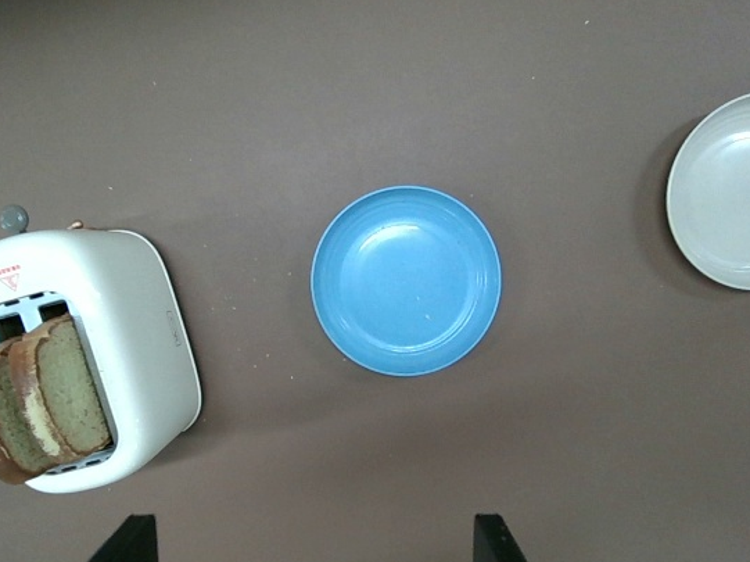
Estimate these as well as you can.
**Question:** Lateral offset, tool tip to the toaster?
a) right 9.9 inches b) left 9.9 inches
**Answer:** b) left 9.9 inches

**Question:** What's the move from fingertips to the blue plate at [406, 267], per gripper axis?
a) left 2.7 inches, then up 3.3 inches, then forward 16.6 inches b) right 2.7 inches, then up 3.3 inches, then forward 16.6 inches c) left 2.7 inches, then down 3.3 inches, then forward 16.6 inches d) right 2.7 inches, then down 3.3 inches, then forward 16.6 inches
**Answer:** b) right 2.7 inches, then up 3.3 inches, then forward 16.6 inches

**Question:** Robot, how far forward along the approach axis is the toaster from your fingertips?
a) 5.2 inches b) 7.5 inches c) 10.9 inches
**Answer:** c) 10.9 inches

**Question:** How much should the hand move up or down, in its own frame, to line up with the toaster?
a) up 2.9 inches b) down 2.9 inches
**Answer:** a) up 2.9 inches

